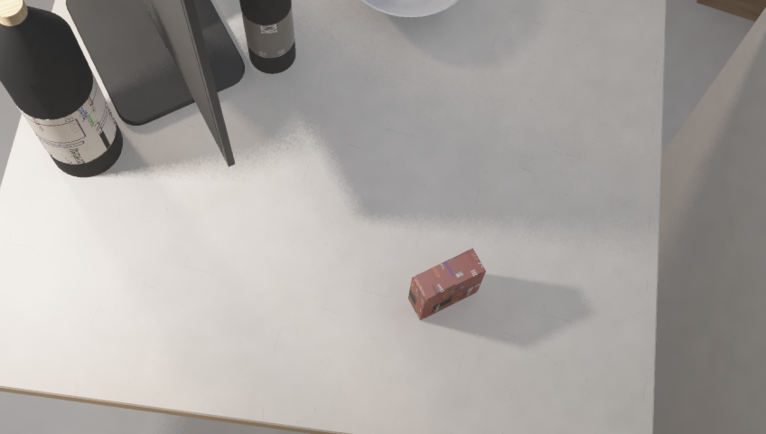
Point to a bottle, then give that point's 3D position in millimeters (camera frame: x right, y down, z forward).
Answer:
[56,89], at (-333, -130, 1020)

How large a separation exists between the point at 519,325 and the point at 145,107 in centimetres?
52.9

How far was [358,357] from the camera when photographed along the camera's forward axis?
1144mm

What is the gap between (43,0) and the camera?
2.13 m

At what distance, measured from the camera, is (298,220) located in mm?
1202

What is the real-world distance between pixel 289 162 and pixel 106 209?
22.7 cm

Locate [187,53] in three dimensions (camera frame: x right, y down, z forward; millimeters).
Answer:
(-184, -153, 939)

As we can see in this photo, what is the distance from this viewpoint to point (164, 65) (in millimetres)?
1260

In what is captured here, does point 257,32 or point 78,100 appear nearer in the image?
point 78,100

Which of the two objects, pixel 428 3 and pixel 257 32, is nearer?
pixel 257 32

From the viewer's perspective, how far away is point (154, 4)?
1039mm

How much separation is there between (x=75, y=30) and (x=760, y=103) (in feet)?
3.13

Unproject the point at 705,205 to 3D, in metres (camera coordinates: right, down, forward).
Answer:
(0.527, -0.018, 1.629)

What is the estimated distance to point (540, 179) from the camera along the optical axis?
1.23m

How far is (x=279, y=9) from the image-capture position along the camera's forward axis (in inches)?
45.11

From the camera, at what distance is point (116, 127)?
1.19 m

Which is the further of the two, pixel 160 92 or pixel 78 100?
pixel 160 92

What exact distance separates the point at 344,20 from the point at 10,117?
101.8cm
